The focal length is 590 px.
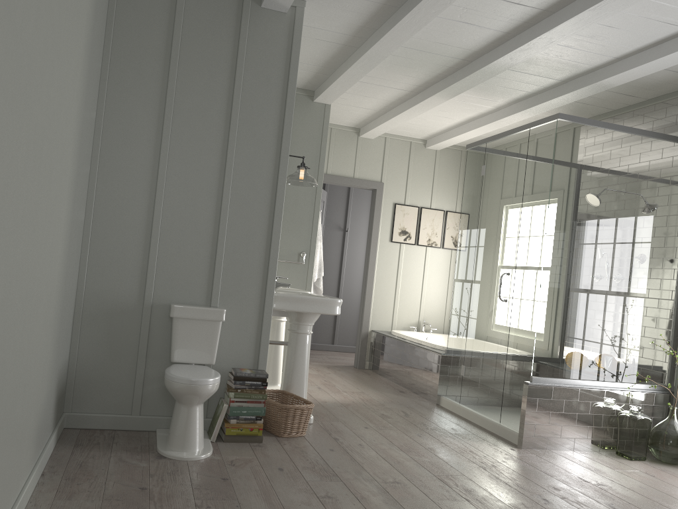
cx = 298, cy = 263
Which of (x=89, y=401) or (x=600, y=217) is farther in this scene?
(x=600, y=217)

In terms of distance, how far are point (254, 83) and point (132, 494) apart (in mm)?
2459

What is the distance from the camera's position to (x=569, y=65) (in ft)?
14.2

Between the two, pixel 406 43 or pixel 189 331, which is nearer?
pixel 189 331

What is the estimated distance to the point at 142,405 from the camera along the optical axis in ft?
11.6

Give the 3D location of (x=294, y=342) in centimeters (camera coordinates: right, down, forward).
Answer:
(-3, 56, 414)

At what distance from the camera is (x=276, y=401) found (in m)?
4.09

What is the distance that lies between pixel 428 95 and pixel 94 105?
2.99 m

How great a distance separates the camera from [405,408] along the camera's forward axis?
195 inches

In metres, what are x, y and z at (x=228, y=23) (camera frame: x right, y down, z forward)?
(-0.43, -1.49, 3.63)

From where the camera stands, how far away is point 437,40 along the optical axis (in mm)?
4132

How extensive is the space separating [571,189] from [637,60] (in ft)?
3.10

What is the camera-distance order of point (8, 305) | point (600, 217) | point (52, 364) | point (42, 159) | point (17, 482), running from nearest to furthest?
point (8, 305), point (42, 159), point (17, 482), point (52, 364), point (600, 217)

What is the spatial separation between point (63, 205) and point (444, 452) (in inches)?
107

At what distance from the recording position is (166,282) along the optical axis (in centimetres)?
356

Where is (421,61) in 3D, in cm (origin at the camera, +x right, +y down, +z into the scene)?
(96, -157, 455)

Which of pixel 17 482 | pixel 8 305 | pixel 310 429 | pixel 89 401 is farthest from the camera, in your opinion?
pixel 310 429

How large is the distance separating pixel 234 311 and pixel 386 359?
314cm

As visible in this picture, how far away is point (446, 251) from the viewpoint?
280 inches

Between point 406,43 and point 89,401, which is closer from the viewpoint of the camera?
point 89,401

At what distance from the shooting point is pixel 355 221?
820cm

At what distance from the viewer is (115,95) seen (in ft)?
11.4

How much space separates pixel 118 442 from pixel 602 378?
337 centimetres
